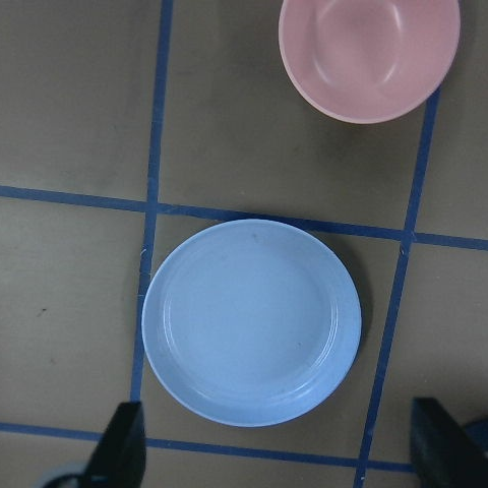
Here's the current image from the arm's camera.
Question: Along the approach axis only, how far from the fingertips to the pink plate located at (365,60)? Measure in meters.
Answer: approx. 0.263 meters

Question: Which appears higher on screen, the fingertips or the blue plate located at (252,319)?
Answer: the blue plate located at (252,319)

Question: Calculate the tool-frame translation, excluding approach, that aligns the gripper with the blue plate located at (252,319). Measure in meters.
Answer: left: 0.001 meters and down: 0.048 meters

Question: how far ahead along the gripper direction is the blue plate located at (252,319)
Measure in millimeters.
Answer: approx. 291 millimeters

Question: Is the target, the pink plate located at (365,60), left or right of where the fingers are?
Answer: right

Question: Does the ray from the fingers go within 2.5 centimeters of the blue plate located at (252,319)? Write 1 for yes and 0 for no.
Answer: 0

